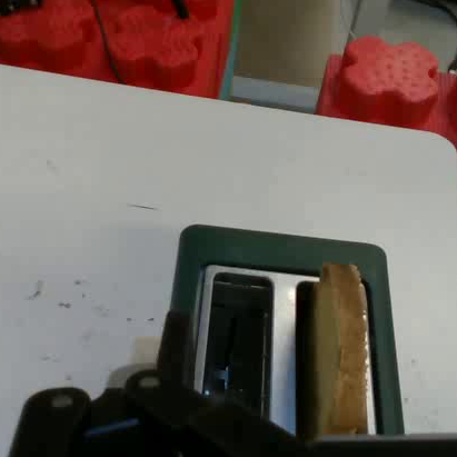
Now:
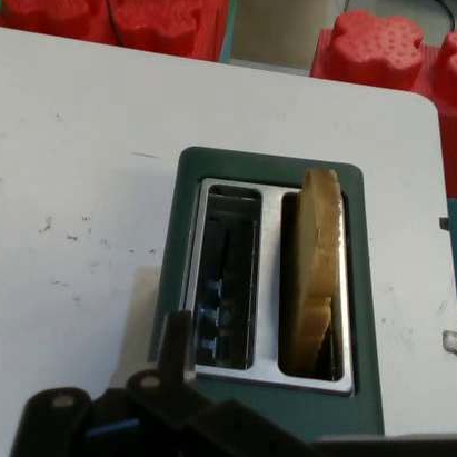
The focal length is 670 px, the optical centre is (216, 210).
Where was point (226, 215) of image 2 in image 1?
[233, 302]
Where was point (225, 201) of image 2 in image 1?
[231, 289]
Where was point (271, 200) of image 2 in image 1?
[284, 291]
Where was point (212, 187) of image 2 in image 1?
[218, 275]
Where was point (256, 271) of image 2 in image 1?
[268, 382]
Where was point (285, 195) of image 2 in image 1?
[299, 284]
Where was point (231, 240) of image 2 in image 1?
[238, 327]
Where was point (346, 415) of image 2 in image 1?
out of view
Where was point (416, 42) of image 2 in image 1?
[431, 72]
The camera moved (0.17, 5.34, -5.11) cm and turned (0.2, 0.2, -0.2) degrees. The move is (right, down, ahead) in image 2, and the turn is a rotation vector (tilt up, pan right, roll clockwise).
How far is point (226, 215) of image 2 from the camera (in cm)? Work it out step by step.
In image 1: (233, 302)
Lens distortion: small
Without the rotation = (233, 302) rotated by (-0.2, -0.2, 0.2) degrees = (230, 304)
Disparity in y = 304 − 215 = 89 px
Pixels from centre = 304 − 210 = 94 px
Depth = (focal length × move down − pixels from centre × move ahead) / disparity = (670 × 5.34 − 94 × (-5.11)) / 89 = (3577.8 − (-480.34)) / 89 = 4058.14 / 89 = 45.6 cm
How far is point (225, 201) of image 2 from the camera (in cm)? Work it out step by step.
In image 1: (231, 289)
Lens distortion: small
Without the rotation = (231, 289) rotated by (-0.2, -0.2, 0.2) degrees = (228, 291)
Disparity in y = 291 − 201 = 90 px
Pixels from centre = 291 − 210 = 81 px
Depth = (focal length × move down − pixels from centre × move ahead) / disparity = (670 × 5.34 − 81 × (-5.11)) / 90 = (3577.8 − (-413.91)) / 90 = 3991.71 / 90 = 44.4 cm
